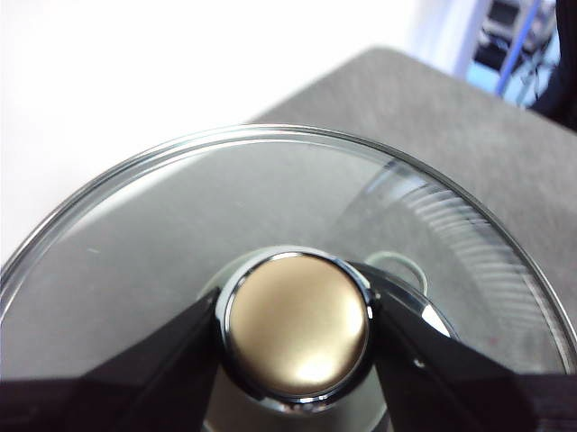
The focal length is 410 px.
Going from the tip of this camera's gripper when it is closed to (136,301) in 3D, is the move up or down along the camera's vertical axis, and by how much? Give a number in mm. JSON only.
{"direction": "down", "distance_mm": 77}

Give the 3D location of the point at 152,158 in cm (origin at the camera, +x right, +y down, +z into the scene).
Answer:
(-6.4, -2.6, 18.5)

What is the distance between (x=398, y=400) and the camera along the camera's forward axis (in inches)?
3.88

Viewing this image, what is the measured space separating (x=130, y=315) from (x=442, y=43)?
1.104 meters

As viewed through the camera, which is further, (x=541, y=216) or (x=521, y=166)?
(x=521, y=166)

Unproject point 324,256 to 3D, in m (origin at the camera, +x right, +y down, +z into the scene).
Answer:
(0.008, 0.011, 0.113)

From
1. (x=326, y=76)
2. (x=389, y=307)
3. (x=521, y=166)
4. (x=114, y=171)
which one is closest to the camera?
(x=389, y=307)

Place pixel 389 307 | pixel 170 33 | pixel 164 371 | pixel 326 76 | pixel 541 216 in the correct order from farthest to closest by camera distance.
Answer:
pixel 326 76
pixel 541 216
pixel 170 33
pixel 389 307
pixel 164 371

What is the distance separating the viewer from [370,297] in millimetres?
117

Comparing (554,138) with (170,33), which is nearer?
(170,33)

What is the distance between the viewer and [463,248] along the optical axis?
19.1 centimetres

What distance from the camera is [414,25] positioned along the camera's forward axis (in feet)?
3.287

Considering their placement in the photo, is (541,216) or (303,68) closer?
(541,216)

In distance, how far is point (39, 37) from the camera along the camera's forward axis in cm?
42.9

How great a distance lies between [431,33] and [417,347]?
1172mm

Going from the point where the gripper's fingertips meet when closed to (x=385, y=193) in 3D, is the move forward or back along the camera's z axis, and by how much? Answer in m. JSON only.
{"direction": "forward", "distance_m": 0.073}

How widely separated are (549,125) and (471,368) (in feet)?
2.695

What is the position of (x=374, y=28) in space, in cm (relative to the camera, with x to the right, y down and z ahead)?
(17.1, -40.8, 89.0)

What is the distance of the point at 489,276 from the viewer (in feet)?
0.609

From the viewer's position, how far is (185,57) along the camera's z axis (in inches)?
22.79

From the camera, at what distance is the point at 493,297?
0.605ft

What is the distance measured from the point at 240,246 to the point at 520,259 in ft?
1.401

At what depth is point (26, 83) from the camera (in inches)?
17.61

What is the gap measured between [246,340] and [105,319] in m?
0.444

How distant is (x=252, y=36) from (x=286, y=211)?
291mm

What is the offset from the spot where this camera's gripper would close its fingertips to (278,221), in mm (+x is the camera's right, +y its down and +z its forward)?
(-24, -19, 449)

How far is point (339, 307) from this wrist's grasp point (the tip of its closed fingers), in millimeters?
29
